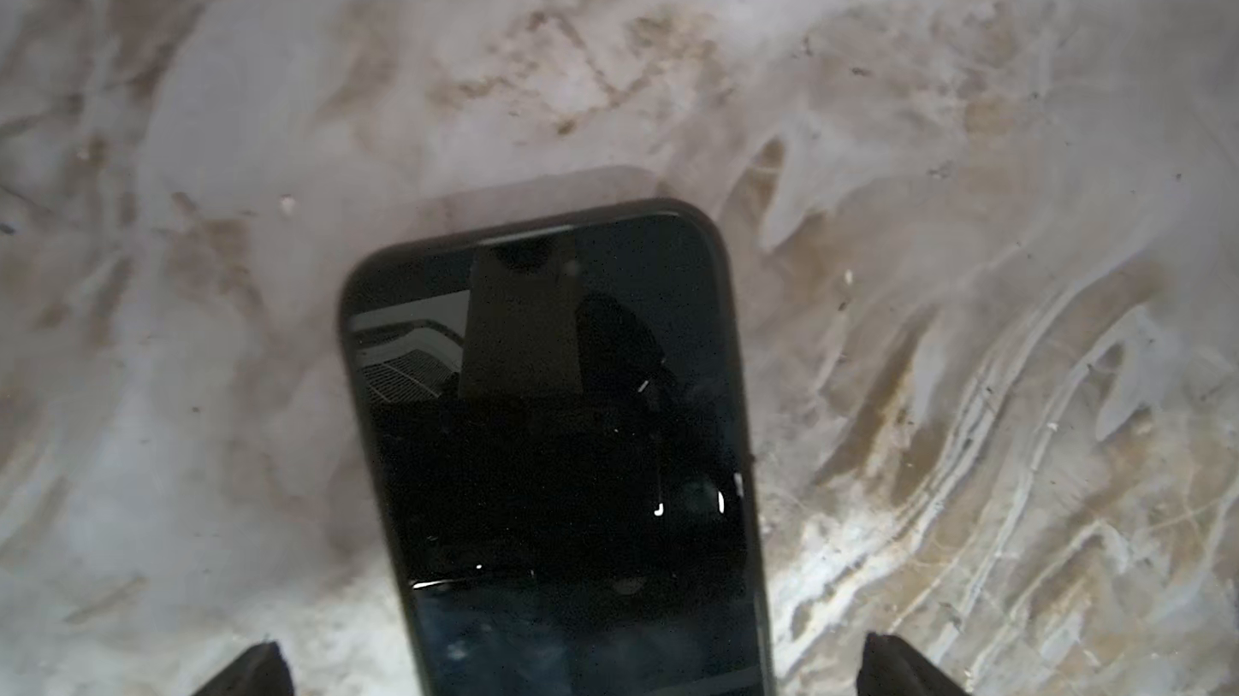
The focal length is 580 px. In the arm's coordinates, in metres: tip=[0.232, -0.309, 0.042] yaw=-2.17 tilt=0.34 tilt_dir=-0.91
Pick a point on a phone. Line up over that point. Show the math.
Phone: at (540, 347)
Going straight down, the gripper lands at: (557, 590)
Offset right in the picture: about -0.004 m
Offset up in the picture: about 0.048 m
Picture right, in the arm's axes = (cos(yaw), sin(yaw)) = (cos(-2.17), sin(-2.17)) = (-0.564, -0.826)
Picture up, in the arm's axes = (-sin(yaw), cos(yaw)) = (0.826, -0.564)
Move = offset right * picture right + offset up * picture up = -0.004 * (-0.564, -0.826) + 0.048 * (0.826, -0.564) = (0.042, -0.024) m
Target = tip + move = (0.232, -0.309) + (0.042, -0.024) = (0.274, -0.333) m
Length of the move = sqrt(0.042^2 + (-0.024)^2) = 0.048 m
Lined up before the move (within 0.02 m)? 0.048 >= 0.02, so no
